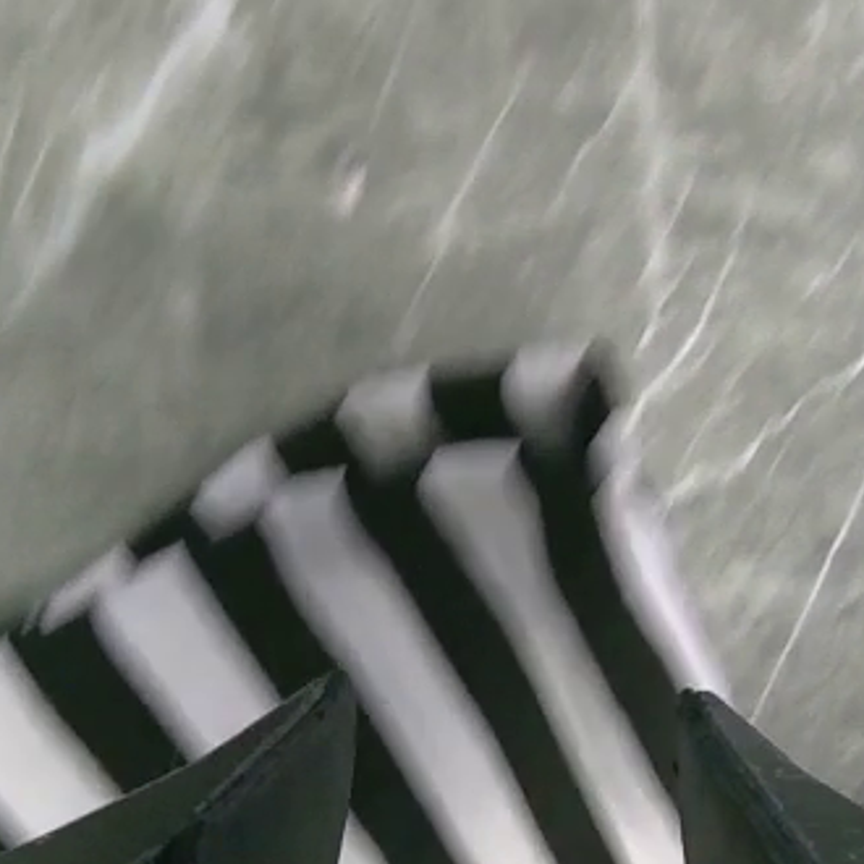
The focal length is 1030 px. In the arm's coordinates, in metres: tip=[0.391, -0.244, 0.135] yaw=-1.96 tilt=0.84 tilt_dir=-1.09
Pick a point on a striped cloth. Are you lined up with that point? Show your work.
Striped cloth: at (443, 540)
Spot straight below the gripper: (293, 577)
Offset right in the image ≈ 0.028 m
Offset up in the image ≈ 0.007 m
Image right, in the arm's axes = (cos(yaw), sin(yaw)) = (cos(-1.96), sin(-1.96)) = (-0.379, -0.925)
Image up, in the arm's axes = (-sin(yaw), cos(yaw)) = (0.925, -0.379)
Move = offset right × image right + offset up × image up = 0.028 × (-0.379, -0.925) + 0.007 × (0.925, -0.379) = (-0.004, -0.029) m
Goal = tip + move = (0.391, -0.244) + (-0.004, -0.029) = (0.387, -0.273) m
Length of the move = √((-0.004)² + (-0.029)²) = 0.029 m
Lined up (within 0.02 m)? 0.029 ≥ 0.02, so no
